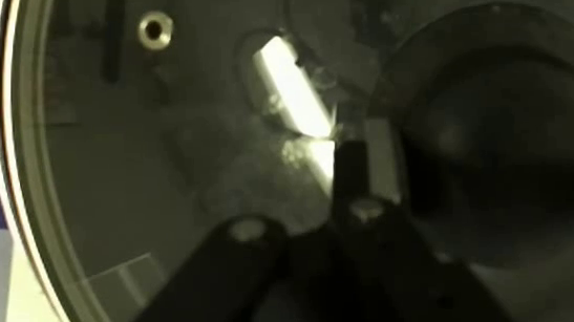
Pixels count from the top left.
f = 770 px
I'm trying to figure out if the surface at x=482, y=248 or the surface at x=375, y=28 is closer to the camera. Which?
The surface at x=482, y=248.
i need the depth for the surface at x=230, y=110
0.212 m.
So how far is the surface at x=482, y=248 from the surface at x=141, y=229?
0.103 m.
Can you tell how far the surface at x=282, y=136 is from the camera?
0.211 m.
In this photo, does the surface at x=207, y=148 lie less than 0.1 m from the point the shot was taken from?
No.
